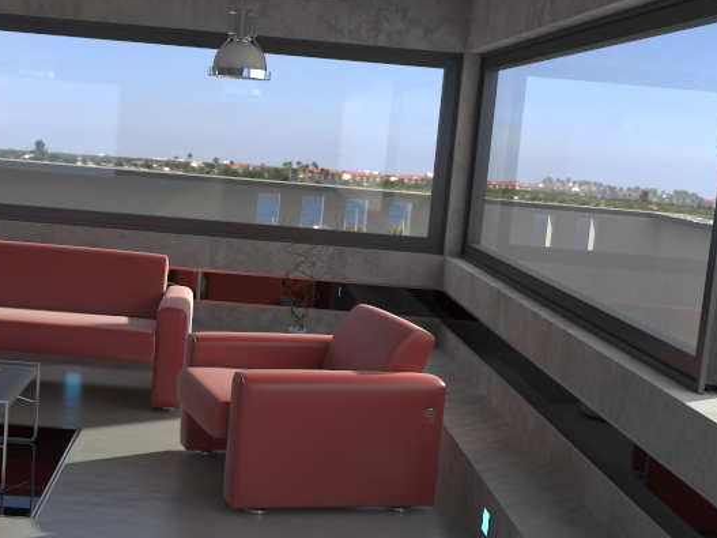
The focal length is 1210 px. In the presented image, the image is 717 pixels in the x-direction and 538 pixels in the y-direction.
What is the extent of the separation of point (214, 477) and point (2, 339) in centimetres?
185

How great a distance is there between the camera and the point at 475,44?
8578mm

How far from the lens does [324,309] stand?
9046 millimetres

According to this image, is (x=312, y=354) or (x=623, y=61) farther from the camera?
(x=312, y=354)

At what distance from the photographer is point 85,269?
26.3 feet

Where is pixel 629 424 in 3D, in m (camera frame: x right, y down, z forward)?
(1.06, 0.61, 4.80)

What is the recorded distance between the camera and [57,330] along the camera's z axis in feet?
23.6

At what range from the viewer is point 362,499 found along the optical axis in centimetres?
574

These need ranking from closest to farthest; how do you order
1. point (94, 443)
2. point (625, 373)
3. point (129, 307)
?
point (625, 373) < point (94, 443) < point (129, 307)

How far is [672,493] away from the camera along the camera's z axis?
4301 mm

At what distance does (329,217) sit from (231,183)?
30.7 inches

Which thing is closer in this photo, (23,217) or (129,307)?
(129,307)

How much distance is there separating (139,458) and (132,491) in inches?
22.9

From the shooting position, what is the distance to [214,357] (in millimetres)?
6420

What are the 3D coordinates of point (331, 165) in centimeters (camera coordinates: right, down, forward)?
(-21, -77, 907)

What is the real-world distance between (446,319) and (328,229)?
113 cm

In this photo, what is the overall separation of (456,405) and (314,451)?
1615 mm

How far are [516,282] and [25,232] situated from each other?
3694 mm

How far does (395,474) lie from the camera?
578 centimetres

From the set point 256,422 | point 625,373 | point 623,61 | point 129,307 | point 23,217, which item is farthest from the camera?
point 23,217

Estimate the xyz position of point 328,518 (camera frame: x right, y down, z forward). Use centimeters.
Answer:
(-14, 117, 567)

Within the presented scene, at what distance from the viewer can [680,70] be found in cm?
512

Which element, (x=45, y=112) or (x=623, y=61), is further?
(x=45, y=112)
